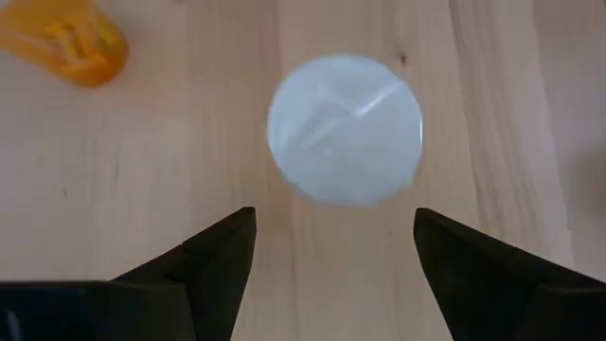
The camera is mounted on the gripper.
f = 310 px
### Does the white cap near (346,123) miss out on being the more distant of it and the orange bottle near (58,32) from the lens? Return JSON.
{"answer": "yes"}

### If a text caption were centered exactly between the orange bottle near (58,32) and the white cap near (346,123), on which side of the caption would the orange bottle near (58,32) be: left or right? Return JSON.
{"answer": "left"}

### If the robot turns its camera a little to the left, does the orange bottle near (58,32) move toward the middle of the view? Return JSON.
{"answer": "yes"}

